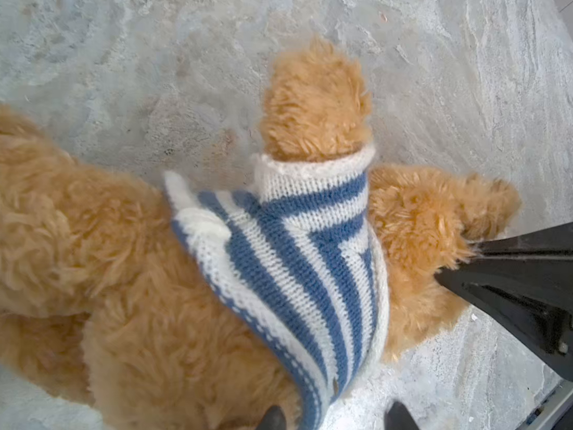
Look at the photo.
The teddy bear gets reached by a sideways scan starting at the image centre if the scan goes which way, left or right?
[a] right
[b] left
b
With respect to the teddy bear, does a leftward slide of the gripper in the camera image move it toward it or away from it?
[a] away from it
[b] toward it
b
